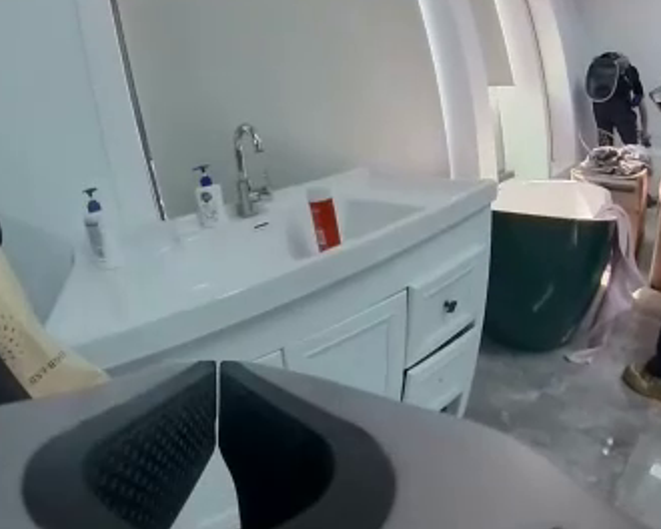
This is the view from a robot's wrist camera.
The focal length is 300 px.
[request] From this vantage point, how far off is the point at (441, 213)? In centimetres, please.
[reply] about 63.7 cm
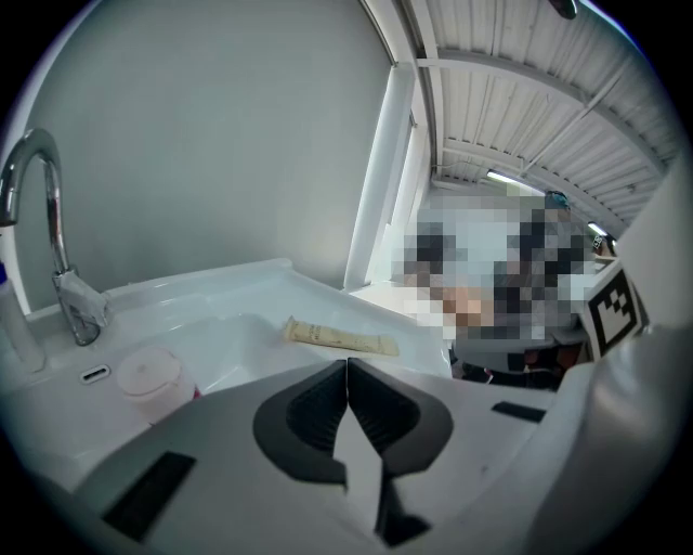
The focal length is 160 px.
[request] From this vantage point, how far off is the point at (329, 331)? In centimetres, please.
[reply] about 28.9 cm
